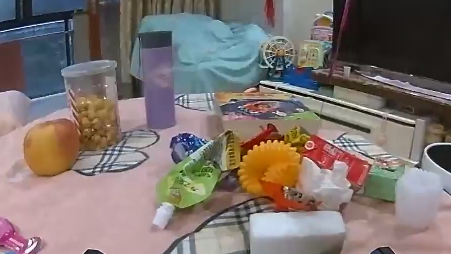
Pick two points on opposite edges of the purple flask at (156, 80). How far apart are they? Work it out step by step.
Physical size: about 6.1 cm
Endpoints: (141, 81), (173, 79)
Size in the image = sqrt((173 - 141)^2 + (81 - 79)^2) = 32 px
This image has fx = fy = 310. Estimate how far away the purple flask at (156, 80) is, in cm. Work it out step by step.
Distance = focal length * physical size / size in the image = 310 * 6.1 / 32 = 59.1 cm
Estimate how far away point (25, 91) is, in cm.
302.8
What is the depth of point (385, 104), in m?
1.512
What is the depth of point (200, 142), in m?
0.389
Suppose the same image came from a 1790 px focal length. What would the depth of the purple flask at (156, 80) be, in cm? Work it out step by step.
Distance = focal length * physical size / size in the image = 1790 * 6.1 / 32 = 341.2 cm
